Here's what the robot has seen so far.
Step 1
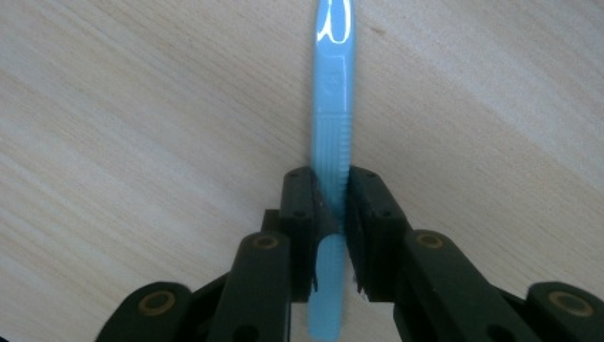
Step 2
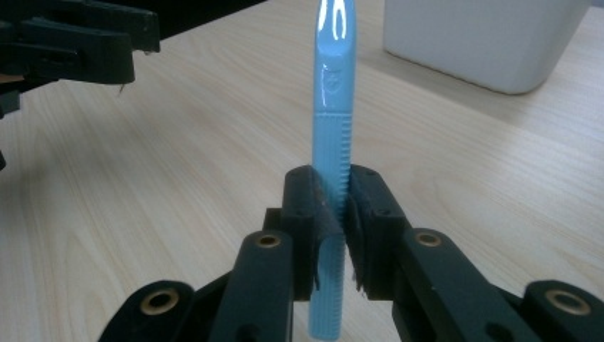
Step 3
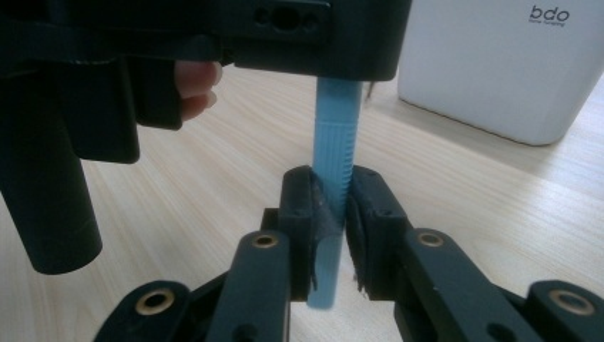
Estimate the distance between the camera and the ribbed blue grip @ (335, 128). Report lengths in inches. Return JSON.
{"result_in": 3.1}

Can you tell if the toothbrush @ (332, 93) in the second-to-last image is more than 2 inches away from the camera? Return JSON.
{"result": true}

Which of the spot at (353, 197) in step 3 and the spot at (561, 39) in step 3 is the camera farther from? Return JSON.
{"result": "spot at (561, 39) in step 3"}

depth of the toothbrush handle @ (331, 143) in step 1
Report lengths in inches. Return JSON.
{"result_in": 3.4}

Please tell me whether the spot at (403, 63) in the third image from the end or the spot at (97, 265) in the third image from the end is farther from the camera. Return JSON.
{"result": "spot at (97, 265) in the third image from the end"}

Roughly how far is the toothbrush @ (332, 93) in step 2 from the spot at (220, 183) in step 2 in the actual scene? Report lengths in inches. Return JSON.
{"result_in": 6.1}

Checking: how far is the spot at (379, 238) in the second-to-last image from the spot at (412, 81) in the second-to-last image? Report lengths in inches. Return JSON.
{"result_in": 9.1}

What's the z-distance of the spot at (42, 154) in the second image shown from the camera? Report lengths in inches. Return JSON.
{"result_in": 10.3}

